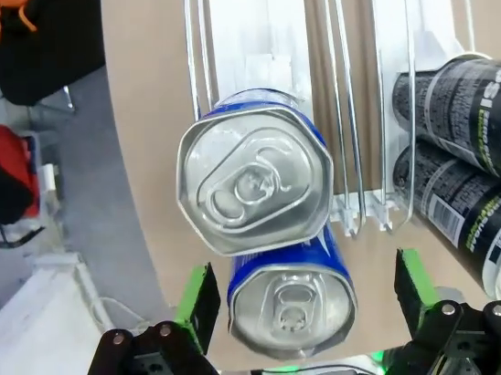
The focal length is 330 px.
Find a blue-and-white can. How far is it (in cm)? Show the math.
Location: (255, 164)
Edges: (177, 172), (332, 172)
Apparent span = 332 − 177 = 155 px
Physical span ≈ 4.9 cm
Distance = focal length × physical span ÷ apparent span = 330 × 4.9 ÷ 155 = 10.4 cm
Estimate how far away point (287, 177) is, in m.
0.103
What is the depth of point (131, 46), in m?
0.220
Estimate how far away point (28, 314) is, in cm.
92.7
